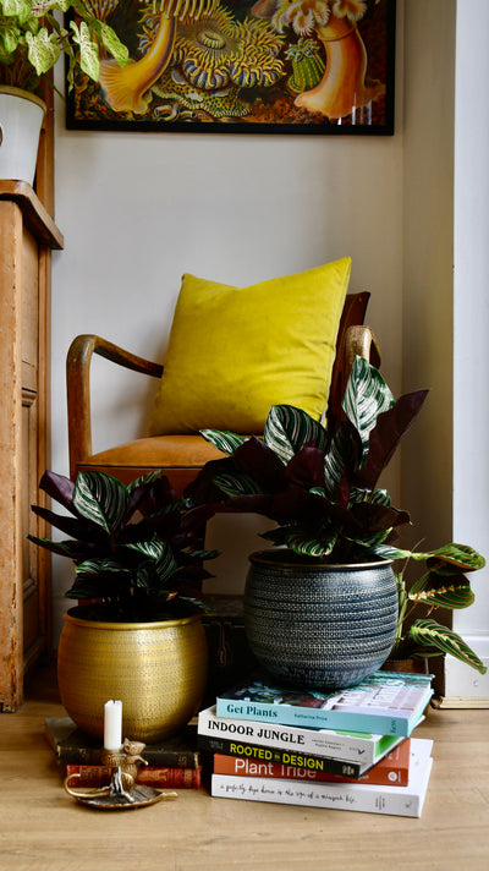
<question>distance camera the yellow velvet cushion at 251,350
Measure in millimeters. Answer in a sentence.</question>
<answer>The yellow velvet cushion at 251,350 lies at roughly 2096 millimeters from the camera.</answer>
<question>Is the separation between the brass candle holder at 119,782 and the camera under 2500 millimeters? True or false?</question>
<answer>True</answer>
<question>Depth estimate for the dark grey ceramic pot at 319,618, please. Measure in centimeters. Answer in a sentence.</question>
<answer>In camera coordinates, the dark grey ceramic pot at 319,618 has a depth of 149.2 centimeters.</answer>
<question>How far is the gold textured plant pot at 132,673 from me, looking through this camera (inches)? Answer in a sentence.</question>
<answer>In camera coordinates, the gold textured plant pot at 132,673 has a depth of 58.8 inches.</answer>
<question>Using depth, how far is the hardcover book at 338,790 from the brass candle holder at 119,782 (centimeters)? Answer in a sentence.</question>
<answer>distance from the hardcover book at 338,790 to the brass candle holder at 119,782 is roughly 26.9 centimeters</answer>
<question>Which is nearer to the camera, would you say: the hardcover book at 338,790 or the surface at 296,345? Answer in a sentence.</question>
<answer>Weighing the hardcover book at 338,790 against the surface at 296,345 for camera distance, the nearer is the hardcover book at 338,790.</answer>
